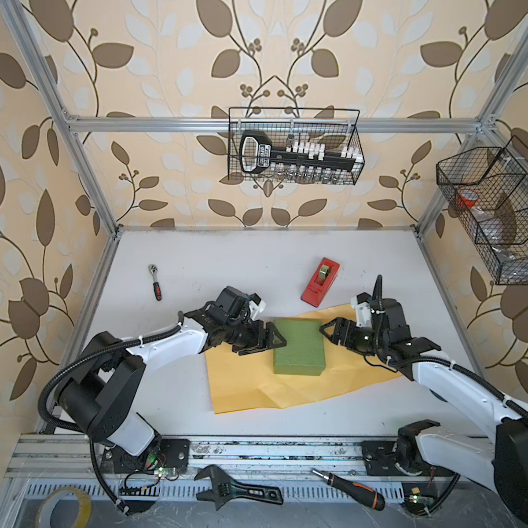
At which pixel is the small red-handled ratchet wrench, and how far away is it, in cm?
(153, 269), 109.1 cm
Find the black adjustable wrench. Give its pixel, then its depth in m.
(221, 488), 0.707 m
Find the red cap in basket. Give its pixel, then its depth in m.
(466, 197), 0.897 m
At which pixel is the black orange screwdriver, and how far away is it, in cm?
(356, 491), 69.3 cm
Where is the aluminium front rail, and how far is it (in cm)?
(287, 464), 74.4 cm
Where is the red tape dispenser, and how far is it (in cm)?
(323, 278), 101.6 cm
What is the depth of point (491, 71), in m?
0.834
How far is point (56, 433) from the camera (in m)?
0.803
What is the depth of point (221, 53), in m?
0.807
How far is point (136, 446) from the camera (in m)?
0.617
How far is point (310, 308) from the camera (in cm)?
101.7
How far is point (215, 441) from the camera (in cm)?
78.4
